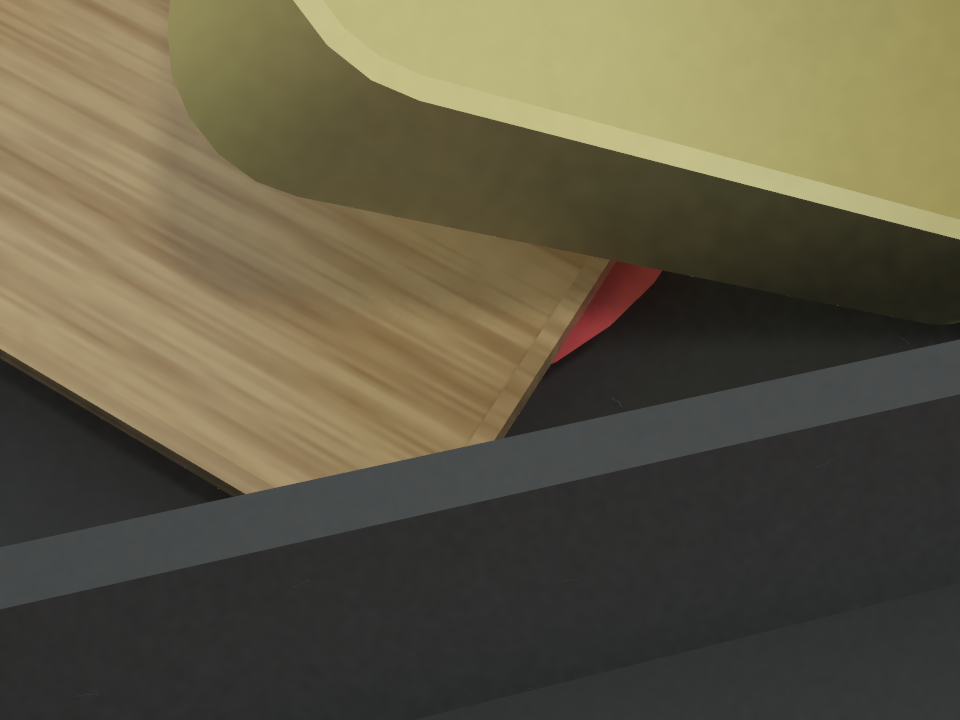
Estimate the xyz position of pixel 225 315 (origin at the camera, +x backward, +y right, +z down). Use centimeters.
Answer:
(-38.2, -8.0, -1.4)

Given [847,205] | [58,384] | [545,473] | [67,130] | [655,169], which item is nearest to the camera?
[545,473]

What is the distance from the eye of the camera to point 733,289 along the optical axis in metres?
0.43

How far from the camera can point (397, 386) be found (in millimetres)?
372

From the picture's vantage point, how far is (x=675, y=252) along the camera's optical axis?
0.34 meters

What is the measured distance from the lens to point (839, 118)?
1.336 ft

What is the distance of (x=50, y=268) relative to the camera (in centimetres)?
38.9

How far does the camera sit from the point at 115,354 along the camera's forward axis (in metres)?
0.38

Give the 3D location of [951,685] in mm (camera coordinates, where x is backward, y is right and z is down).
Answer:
(-371, 144, 99)

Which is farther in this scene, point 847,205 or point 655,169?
point 847,205

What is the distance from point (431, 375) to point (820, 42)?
0.17 m

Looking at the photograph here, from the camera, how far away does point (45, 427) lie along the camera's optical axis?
1.294ft

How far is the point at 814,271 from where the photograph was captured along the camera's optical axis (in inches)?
14.10

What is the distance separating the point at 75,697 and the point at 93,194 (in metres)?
0.20

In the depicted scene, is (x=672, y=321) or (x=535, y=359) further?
(x=672, y=321)

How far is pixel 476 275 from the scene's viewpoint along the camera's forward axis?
39.1 centimetres

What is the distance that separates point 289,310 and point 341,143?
121mm

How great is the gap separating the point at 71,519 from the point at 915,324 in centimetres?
29.1

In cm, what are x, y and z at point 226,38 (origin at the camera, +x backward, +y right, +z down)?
(-26.3, -5.5, -7.0)

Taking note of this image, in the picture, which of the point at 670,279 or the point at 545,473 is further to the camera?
the point at 670,279

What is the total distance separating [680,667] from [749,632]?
0.02 meters

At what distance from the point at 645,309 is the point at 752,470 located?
195 millimetres

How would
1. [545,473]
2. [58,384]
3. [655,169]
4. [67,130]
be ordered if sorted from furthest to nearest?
[67,130], [58,384], [655,169], [545,473]
